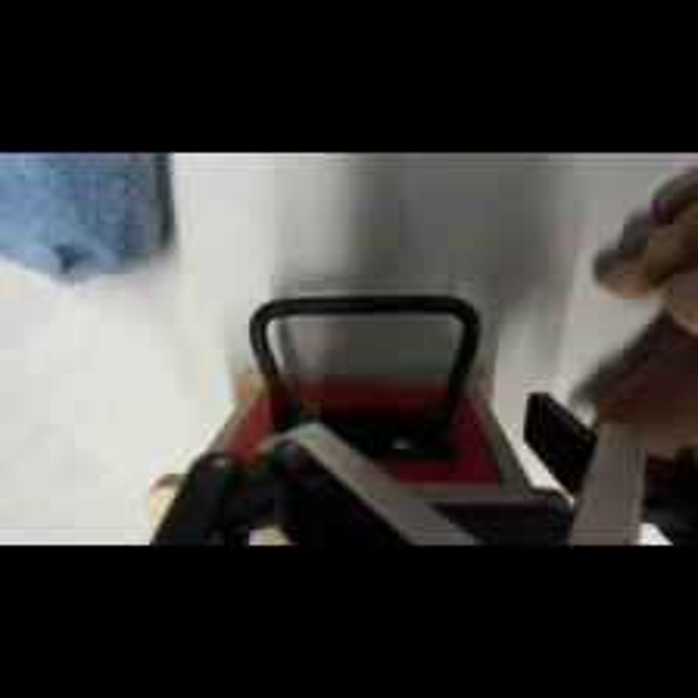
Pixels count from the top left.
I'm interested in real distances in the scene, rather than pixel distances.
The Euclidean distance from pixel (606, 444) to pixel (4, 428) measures 34.7 cm.
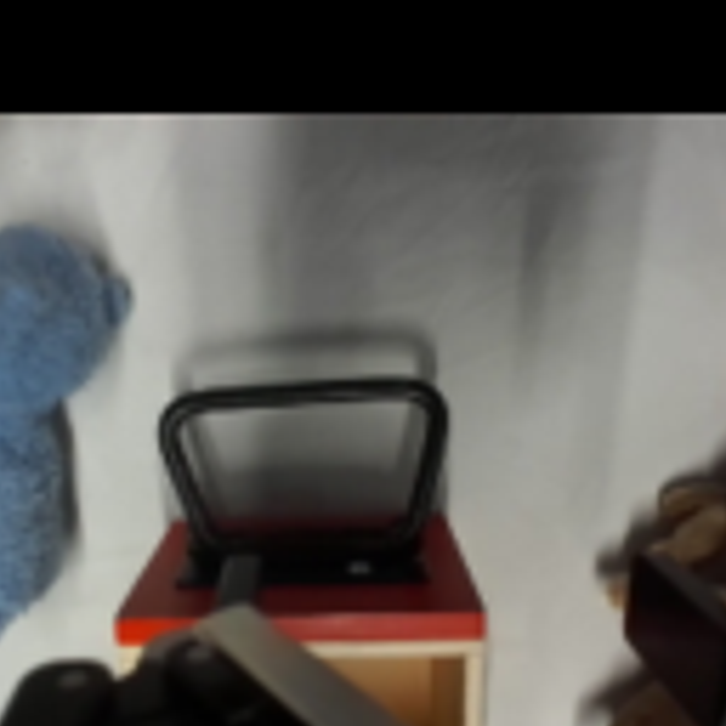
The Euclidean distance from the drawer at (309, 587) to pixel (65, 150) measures 17.5 cm.
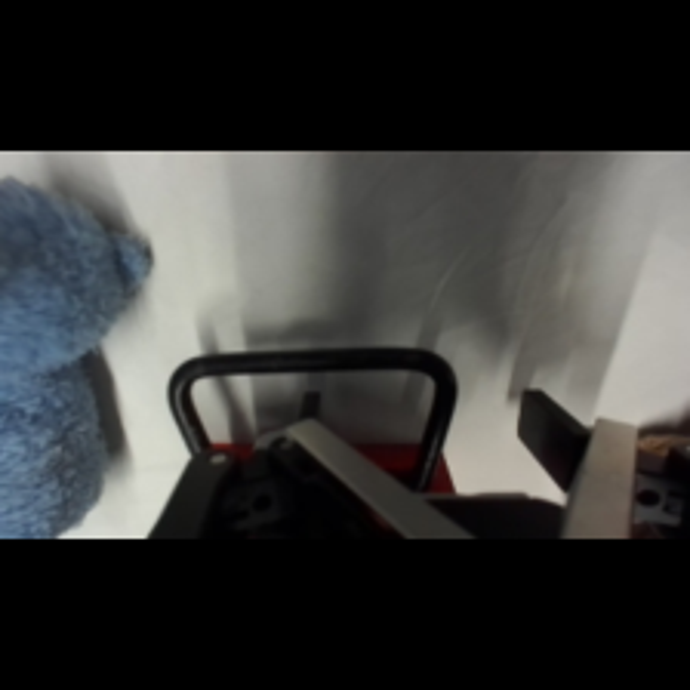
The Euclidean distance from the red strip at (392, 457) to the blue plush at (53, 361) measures 13.6 cm.
